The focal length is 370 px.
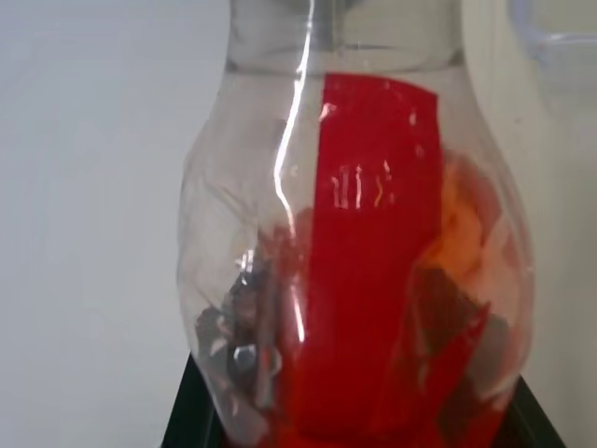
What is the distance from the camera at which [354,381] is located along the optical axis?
8.7 cm

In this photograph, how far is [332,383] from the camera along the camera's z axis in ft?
0.280

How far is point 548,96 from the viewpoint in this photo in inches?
10.99

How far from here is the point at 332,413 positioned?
81 mm

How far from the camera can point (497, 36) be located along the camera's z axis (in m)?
0.320
